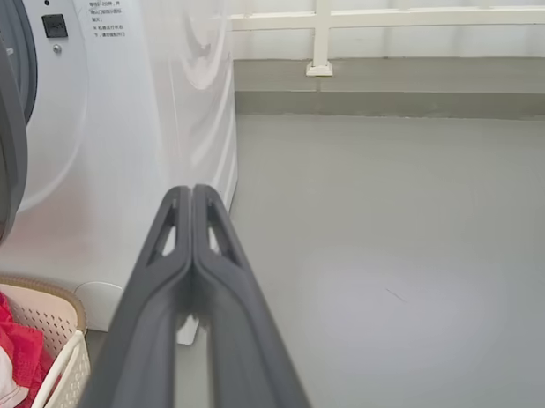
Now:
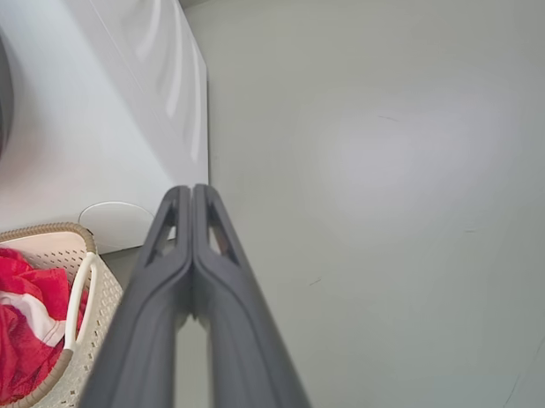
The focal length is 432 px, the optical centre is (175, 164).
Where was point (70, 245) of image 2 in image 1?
[59, 311]
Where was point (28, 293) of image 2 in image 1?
[1, 345]
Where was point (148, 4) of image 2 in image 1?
[214, 112]
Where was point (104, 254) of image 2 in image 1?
[89, 332]
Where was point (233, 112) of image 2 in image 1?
[250, 230]
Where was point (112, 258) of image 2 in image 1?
[93, 338]
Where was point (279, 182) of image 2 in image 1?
[276, 320]
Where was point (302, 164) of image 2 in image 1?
[303, 310]
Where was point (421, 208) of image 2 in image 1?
[406, 401]
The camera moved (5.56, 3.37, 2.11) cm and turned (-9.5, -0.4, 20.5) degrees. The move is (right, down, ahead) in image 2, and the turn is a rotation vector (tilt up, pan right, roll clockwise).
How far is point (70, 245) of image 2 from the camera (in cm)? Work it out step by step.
Match in image 1: (59, 311)
Lens distortion: small
Corrected for the turn = (59, 311) rotated by (9.5, 0.4, -20.5) degrees = (111, 265)
Parallax in x = 111 - 70 = 41 px
Pixels from centre = 111 - 175 = -64 px
Depth = (focal length * move right - pixels from centre * move ahead) / parallax = (432 * 5.56 - (-64) * 2.11) / 41 = (2401.92 - (-135.04)) / 41 = 2536.96 / 41 = 61.9 cm
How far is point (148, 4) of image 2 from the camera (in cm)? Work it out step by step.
Match in image 1: (214, 112)
Lens distortion: small
Corrected for the turn = (214, 112) rotated by (9.5, 0.4, -20.5) degrees = (184, 27)
Parallax in x = 184 - 148 = 36 px
Pixels from centre = 184 - 175 = 9 px
Depth = (focal length * move right - pixels from centre * move ahead) / parallax = (432 * 5.56 - 9 * 2.11) / 36 = (2401.92 - 18.99) / 36 = 2382.93 / 36 = 66.2 cm
